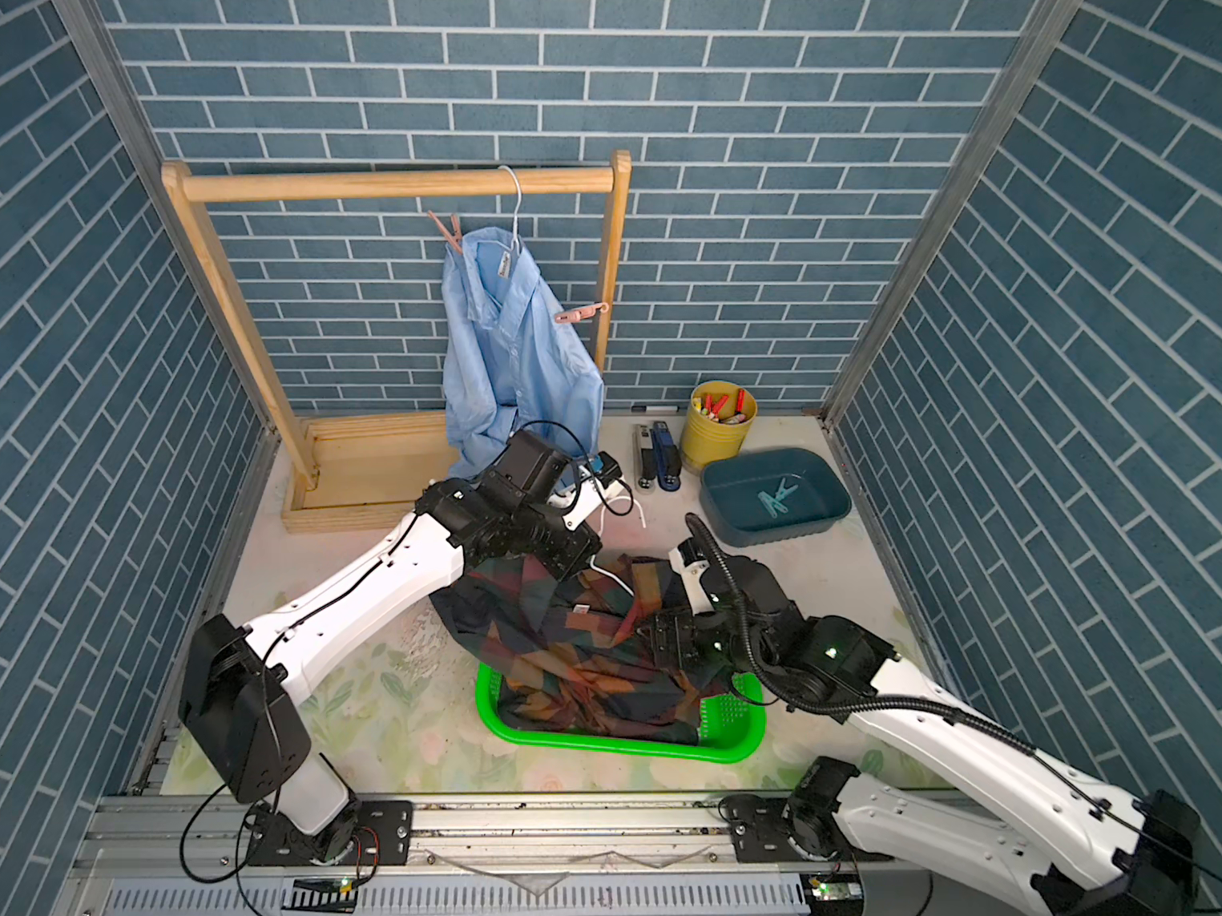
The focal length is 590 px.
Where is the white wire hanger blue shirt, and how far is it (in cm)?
(517, 246), 77.8 cm
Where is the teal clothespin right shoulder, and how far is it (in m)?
(774, 505), 1.077 m
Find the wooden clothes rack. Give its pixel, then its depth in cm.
(347, 470), 113.6 cm
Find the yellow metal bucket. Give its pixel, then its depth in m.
(719, 415), 1.093 m
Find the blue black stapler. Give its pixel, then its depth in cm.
(667, 455), 110.9 cm
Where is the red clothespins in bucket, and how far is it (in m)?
(707, 404), 1.070 m
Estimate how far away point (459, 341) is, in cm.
100.3
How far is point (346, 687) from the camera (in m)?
0.875
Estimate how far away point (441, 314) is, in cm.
99.4
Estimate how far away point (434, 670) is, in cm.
89.3
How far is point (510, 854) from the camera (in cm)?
74.6
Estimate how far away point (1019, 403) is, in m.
0.800
